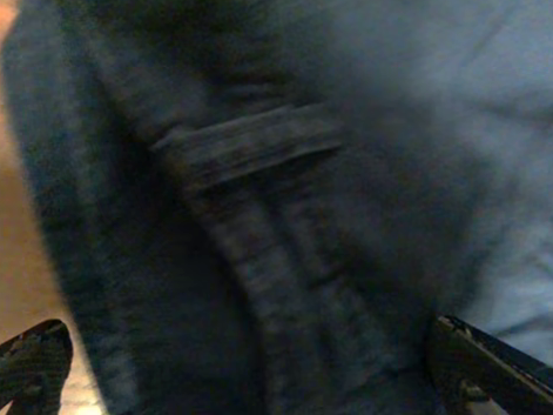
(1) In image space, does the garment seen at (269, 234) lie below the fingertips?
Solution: No.
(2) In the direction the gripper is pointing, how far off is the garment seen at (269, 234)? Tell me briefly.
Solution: The approach depth from the fingertips to the garment seen at (269, 234) is about 3.4 cm.
